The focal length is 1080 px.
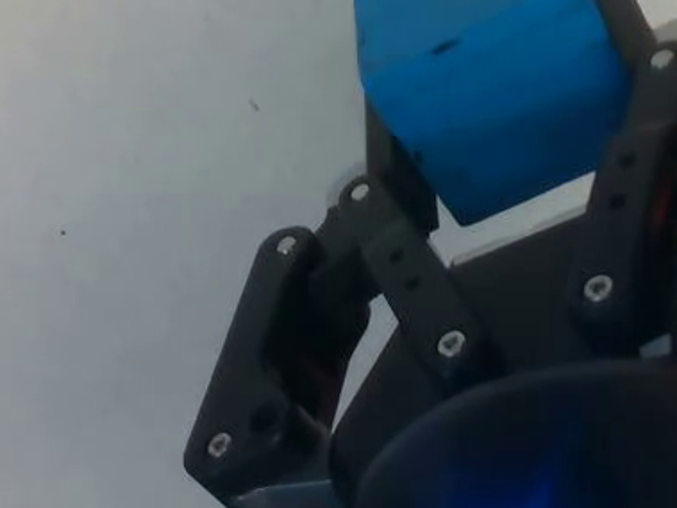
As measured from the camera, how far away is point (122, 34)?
429mm

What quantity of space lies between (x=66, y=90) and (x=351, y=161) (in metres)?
0.12

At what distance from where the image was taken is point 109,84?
444mm

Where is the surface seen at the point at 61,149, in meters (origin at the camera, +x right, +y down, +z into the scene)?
(-0.119, -0.045, 0.467)

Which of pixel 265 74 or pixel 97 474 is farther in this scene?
pixel 97 474

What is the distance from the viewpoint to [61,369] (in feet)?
1.82

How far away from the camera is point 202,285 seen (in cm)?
51.2

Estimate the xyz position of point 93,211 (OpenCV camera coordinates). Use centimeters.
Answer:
(-10.9, -1.9, 48.8)

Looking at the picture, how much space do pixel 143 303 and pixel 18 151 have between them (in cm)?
9.7

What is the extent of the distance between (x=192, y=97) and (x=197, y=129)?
1.6 cm

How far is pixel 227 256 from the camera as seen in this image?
0.50 m

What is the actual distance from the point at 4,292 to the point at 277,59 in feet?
0.62

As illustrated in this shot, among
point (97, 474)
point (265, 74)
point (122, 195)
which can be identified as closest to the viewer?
point (265, 74)

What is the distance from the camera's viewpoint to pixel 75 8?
0.42m

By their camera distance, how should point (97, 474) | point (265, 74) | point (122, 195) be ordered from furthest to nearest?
point (97, 474)
point (122, 195)
point (265, 74)

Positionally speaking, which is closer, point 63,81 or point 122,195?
point 63,81

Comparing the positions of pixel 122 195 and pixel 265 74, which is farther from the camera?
pixel 122 195

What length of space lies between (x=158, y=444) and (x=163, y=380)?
5.0cm

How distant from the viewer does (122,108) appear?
1.480 feet

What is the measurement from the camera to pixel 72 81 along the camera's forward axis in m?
0.44

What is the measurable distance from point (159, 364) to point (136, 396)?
0.03m

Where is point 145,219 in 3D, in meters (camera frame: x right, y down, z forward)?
(-0.087, -0.016, 0.489)

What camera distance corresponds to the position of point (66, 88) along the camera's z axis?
447mm
